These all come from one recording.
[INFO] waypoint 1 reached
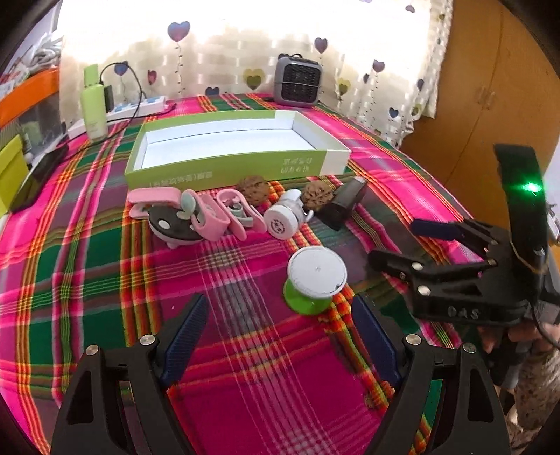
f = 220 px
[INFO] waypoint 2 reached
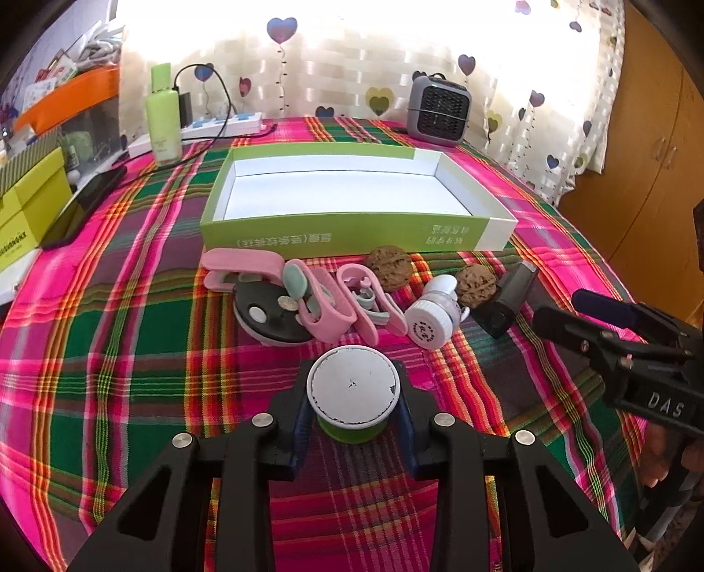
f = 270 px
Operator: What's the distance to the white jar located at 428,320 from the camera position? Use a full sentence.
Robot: The distance from the camera to the white jar located at 428,320 is 12.9 centimeters.
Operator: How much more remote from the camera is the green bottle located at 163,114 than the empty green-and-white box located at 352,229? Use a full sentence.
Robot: Seen from the camera, the green bottle located at 163,114 lies further off than the empty green-and-white box located at 352,229 by about 6.0 centimeters.
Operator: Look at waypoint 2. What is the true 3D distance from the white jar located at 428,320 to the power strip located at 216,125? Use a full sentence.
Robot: A string stretched from the white jar located at 428,320 to the power strip located at 216,125 would measure 44.3 centimeters.
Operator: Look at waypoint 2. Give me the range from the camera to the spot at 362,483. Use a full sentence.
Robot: Measured from the camera, the spot at 362,483 is 9.6 centimeters away.
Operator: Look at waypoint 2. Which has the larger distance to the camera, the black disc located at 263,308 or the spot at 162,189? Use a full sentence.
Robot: Of the black disc located at 263,308 and the spot at 162,189, the one sitting further away is the spot at 162,189.
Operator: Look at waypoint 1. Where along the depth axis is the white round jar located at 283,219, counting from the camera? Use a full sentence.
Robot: The range from the camera to the white round jar located at 283,219 is 15.2 centimeters.
